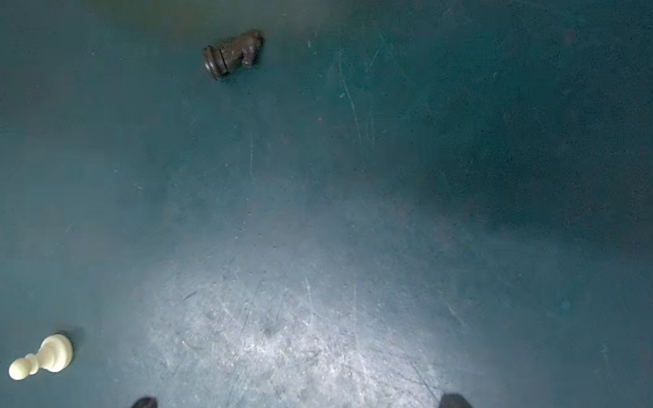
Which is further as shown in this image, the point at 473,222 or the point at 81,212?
the point at 81,212

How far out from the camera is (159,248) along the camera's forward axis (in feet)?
0.786

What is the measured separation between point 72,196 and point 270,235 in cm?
13.9

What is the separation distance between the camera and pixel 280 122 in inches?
8.80

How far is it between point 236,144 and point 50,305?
0.542 ft

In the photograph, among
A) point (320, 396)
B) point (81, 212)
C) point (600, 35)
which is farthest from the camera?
point (81, 212)

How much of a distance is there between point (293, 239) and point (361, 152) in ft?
0.185

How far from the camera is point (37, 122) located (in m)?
0.257

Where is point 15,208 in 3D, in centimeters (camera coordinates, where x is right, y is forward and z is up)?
(-21.5, 26.2, -0.3)

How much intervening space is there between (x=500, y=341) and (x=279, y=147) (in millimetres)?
140

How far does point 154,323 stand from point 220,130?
0.116 metres

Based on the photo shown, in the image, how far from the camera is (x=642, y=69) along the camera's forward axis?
0.625 feet

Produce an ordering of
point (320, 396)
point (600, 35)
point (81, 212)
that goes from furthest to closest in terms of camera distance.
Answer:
point (81, 212)
point (320, 396)
point (600, 35)

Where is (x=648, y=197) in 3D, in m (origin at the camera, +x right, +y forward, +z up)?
(0.136, 0.191, 0.003)

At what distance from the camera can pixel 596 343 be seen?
19.6 centimetres

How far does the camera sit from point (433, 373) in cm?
21.0

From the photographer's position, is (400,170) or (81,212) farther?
(81,212)

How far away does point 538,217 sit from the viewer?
0.654 feet

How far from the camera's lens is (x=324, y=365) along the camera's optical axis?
22.1 centimetres

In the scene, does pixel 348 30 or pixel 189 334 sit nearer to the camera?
pixel 348 30

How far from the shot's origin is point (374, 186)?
21.4cm

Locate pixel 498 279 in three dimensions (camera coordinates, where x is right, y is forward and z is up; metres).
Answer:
(0.079, 0.203, -0.032)

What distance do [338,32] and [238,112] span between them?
68 mm
